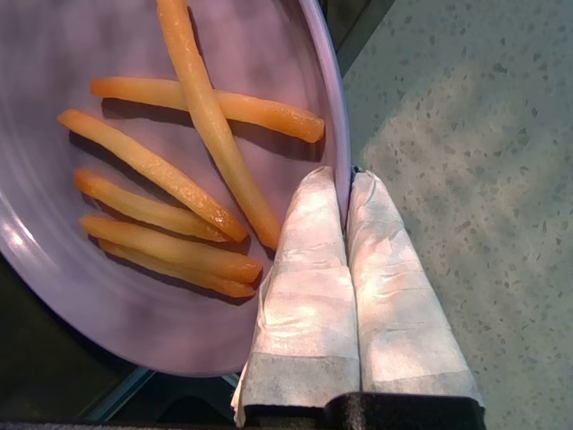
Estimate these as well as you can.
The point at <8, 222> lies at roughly 20.4 centimetres from the camera.
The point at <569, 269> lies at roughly 19.2 centimetres from the camera.
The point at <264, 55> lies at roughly 13.9 centimetres from the camera.
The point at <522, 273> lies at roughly 20.1 centimetres from the camera.
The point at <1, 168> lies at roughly 20.2 centimetres from the camera.
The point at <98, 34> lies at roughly 17.3 centimetres from the camera.
